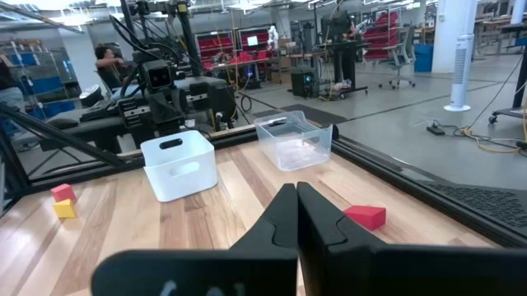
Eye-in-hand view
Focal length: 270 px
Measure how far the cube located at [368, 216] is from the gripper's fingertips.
30.3 centimeters

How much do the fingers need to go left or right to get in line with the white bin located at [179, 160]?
17.6 centimeters left

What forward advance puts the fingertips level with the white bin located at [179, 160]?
36.4 centimeters

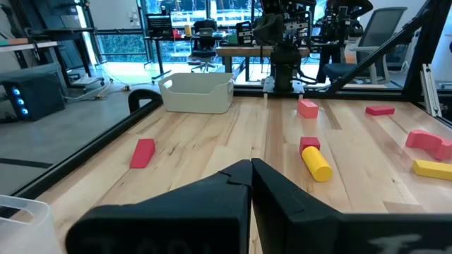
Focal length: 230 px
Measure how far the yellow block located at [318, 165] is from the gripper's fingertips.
27.7 centimeters

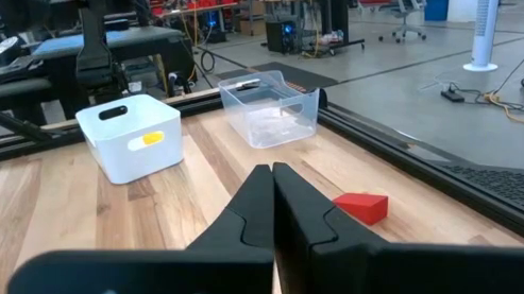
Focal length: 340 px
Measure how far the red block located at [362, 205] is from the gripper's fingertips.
30.6 centimeters

